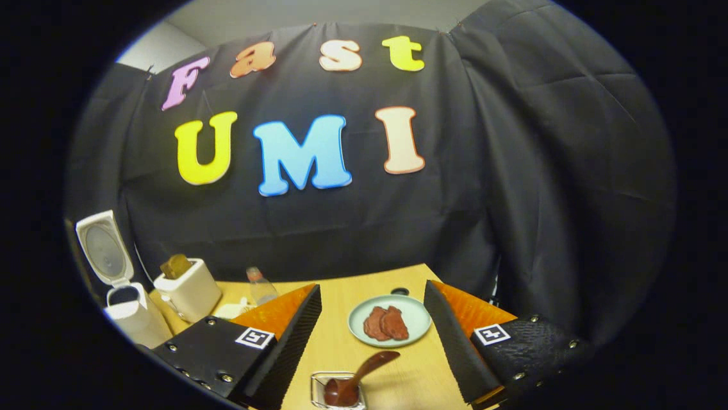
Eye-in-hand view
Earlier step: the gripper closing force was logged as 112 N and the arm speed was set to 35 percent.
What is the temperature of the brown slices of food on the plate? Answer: I can't tell the temperature of the food from a photo.
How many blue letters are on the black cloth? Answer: There is one blue letter on the black cloth.
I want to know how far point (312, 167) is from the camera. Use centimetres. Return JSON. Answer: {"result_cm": 72.0}
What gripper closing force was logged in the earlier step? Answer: The gripper closing force was logged as 112 N.
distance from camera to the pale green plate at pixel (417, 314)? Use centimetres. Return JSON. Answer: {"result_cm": 42.3}
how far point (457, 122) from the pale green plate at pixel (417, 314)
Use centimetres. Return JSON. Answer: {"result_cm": 82.1}
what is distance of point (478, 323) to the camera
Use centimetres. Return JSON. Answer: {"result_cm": 7.5}
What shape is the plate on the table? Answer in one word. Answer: Round
